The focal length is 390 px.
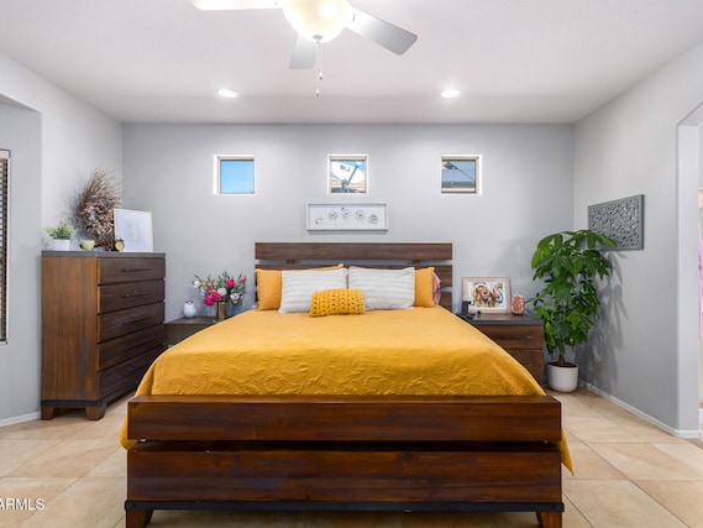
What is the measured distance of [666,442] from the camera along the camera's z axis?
257 cm

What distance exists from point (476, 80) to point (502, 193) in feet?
4.37

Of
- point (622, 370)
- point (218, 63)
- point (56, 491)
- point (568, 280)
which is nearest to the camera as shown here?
point (56, 491)

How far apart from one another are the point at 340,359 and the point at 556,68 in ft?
8.46

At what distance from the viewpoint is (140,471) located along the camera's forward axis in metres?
1.68

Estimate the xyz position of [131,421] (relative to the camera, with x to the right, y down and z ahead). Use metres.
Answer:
(-0.96, 0.69, 1.69)

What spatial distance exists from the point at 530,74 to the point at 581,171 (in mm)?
1443

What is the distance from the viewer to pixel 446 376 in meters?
1.79

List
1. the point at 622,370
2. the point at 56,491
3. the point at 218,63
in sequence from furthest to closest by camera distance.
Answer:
the point at 622,370 → the point at 218,63 → the point at 56,491

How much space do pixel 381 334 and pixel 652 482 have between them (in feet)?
5.49

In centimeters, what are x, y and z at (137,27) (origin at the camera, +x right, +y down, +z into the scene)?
(-127, -140, 230)

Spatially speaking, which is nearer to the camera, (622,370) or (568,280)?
(622,370)

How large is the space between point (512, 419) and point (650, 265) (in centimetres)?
208

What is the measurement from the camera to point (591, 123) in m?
3.67

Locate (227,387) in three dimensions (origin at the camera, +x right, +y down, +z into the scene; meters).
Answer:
(-0.57, 0.57, 1.79)

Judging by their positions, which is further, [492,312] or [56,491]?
[492,312]

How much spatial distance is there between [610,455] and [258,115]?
3.85 m

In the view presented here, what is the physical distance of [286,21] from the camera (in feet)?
7.38

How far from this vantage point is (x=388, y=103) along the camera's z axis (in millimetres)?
3422

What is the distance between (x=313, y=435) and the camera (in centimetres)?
169

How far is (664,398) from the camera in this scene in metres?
2.76

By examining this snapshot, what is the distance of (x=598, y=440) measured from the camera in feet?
8.49
